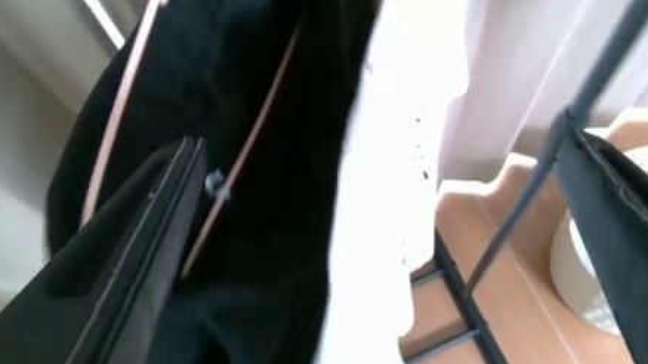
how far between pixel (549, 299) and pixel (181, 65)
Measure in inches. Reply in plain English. I'd say 46.6 inches.
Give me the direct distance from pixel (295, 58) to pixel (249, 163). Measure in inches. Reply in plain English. About 3.4 inches, straight-line.
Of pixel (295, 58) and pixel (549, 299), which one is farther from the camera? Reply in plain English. Farther: pixel (549, 299)
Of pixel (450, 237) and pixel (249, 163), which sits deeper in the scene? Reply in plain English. Looks like pixel (450, 237).
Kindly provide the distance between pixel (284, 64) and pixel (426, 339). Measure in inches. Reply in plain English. Close to 39.5 inches.
